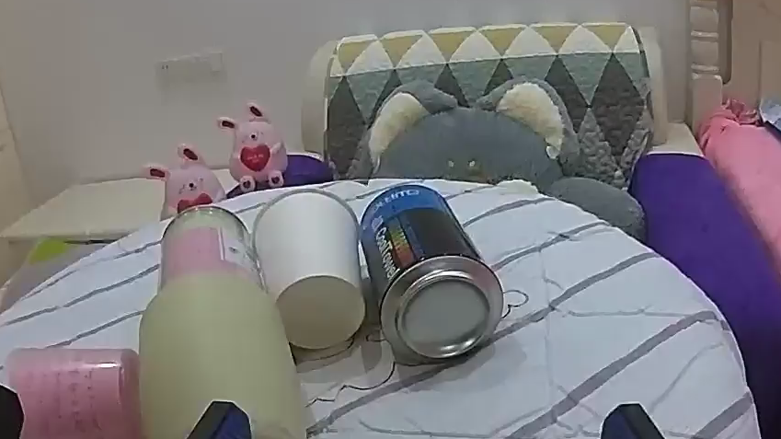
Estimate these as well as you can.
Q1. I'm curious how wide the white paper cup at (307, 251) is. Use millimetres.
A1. Approximately 57 mm.

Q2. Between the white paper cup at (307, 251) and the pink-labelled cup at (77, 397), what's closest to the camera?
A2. The pink-labelled cup.

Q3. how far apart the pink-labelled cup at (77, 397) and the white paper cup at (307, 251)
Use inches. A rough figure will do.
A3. Approximately 6 in.

